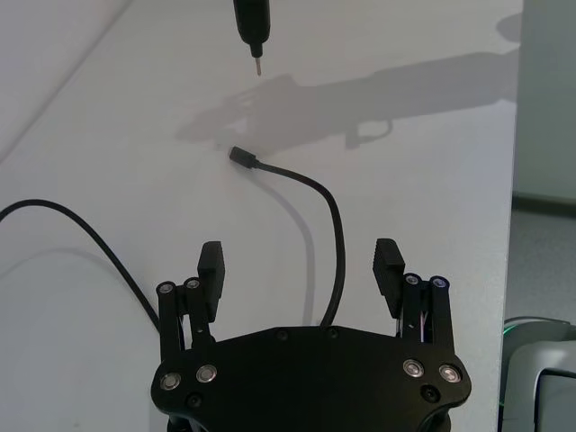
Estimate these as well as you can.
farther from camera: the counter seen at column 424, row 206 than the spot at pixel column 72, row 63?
no

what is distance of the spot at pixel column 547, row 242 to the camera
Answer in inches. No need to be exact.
About 47 in from the camera.

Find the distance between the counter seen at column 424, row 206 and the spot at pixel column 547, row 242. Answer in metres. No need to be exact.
About 1.23 m apart.

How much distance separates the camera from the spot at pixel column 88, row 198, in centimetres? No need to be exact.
About 35 cm from the camera.

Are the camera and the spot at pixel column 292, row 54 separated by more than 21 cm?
yes

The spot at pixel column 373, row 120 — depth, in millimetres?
Approximately 323 mm.

